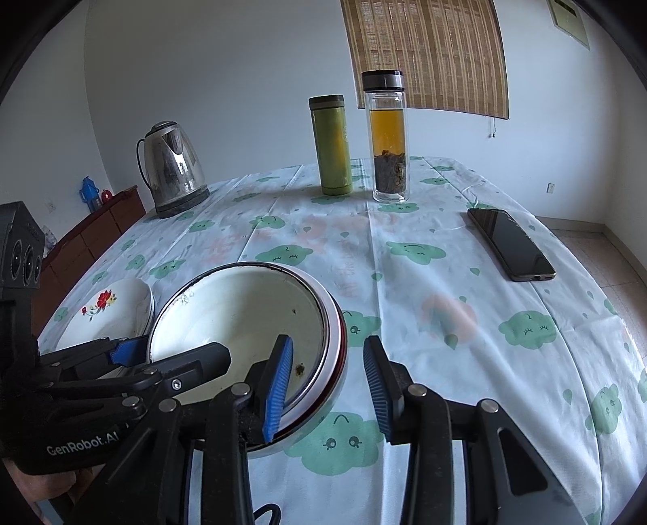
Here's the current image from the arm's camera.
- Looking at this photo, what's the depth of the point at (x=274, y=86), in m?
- Approximately 1.279 metres
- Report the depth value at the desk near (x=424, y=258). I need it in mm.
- Approximately 259 millimetres
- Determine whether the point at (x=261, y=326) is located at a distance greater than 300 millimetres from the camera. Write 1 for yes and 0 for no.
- 0
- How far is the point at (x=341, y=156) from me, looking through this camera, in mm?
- Approximately 396 millimetres
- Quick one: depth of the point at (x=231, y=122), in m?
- Approximately 1.449 metres
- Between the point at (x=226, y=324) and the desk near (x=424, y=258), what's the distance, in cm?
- Approximately 21.0 centimetres
